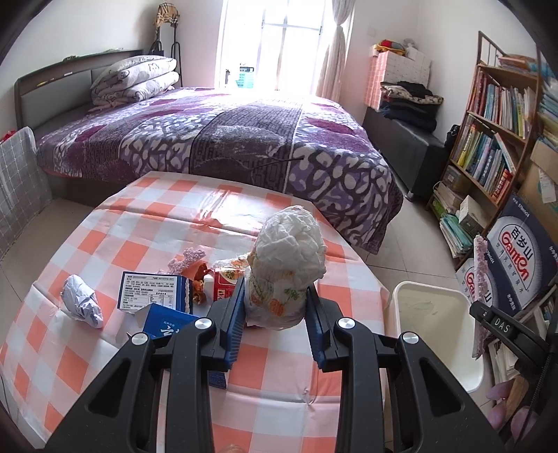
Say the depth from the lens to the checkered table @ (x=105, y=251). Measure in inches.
11.7 in

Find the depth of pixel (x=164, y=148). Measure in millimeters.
513 mm

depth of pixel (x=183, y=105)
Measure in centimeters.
86.9 cm

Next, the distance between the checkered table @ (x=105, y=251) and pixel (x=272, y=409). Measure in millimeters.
363 mm

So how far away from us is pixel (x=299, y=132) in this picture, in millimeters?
588 mm

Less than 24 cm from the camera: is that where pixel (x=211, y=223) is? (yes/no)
No

